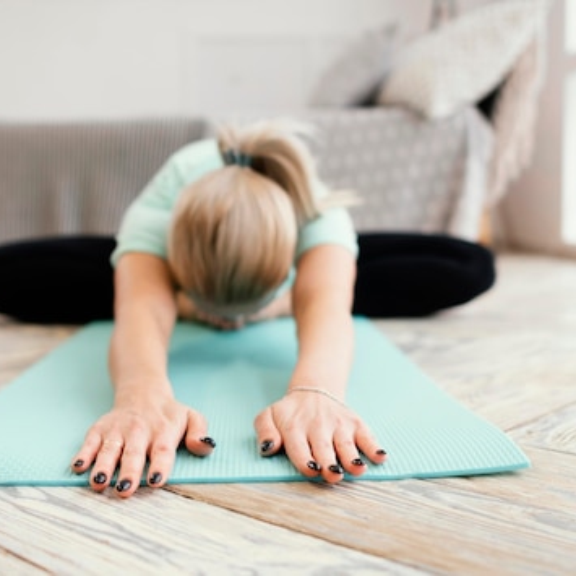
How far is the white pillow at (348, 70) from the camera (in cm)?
286.9
